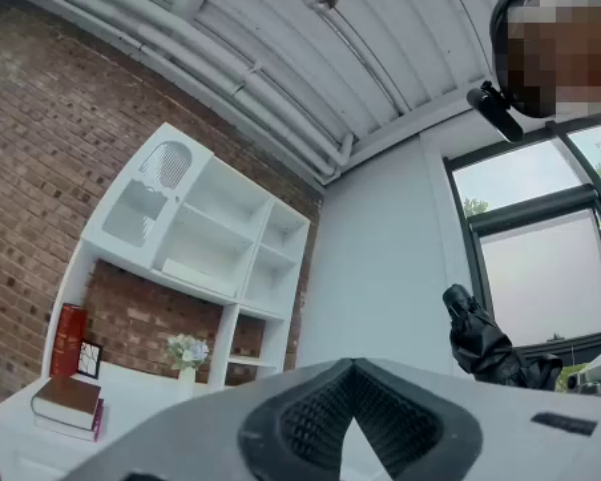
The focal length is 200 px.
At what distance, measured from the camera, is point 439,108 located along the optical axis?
1.197 m

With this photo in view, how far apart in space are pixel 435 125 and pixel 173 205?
186.3cm

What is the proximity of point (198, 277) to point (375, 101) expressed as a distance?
5.916ft

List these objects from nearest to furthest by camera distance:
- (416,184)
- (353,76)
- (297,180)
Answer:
1. (416,184)
2. (353,76)
3. (297,180)

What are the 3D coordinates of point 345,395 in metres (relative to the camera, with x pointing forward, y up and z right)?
(0.085, -0.080, 0.020)

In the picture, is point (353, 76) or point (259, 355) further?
point (353, 76)

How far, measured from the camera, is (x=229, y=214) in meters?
1.272

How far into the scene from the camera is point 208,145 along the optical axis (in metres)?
1.399

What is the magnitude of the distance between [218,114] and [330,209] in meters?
1.249

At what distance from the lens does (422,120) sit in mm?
1307

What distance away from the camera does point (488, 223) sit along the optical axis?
881mm

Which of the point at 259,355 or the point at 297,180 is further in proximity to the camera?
the point at 297,180

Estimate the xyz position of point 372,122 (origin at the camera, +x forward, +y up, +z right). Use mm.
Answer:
(1635, 1096, 611)

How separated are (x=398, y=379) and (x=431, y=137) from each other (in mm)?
1780

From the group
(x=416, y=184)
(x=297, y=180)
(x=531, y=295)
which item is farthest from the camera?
(x=297, y=180)

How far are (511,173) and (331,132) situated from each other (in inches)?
61.95

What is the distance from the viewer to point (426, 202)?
1087mm

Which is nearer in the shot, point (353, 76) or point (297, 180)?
point (353, 76)

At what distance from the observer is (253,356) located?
1.162 metres

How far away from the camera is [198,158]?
3.212 feet

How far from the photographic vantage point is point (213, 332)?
3.521 ft

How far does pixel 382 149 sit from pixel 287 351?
1.817 metres

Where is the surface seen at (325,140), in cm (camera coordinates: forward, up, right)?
(149.2, 78.3, 16.6)
